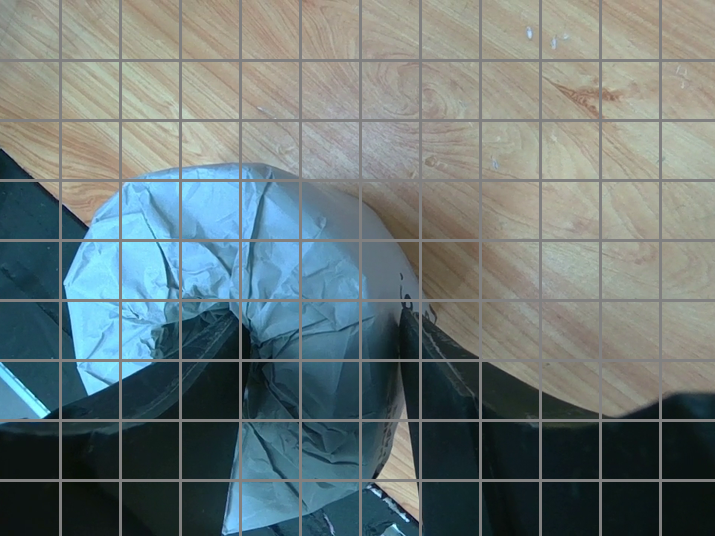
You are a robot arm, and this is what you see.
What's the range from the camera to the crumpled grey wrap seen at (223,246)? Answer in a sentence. It's about 12.6 cm away.
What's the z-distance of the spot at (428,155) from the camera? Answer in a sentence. The camera is 21.9 cm from the spot at (428,155).
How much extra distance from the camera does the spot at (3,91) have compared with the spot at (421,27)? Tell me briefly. Roughly 6.1 cm farther from the camera.
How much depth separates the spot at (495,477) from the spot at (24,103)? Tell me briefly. About 20.5 cm further away.
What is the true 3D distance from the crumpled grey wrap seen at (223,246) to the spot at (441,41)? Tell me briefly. Looks like 14.4 cm.
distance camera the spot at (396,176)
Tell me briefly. 22.3 cm or so.
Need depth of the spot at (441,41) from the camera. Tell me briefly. 21.0 cm, roughly.
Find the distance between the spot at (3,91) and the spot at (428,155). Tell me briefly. Estimated: 25.8 cm.
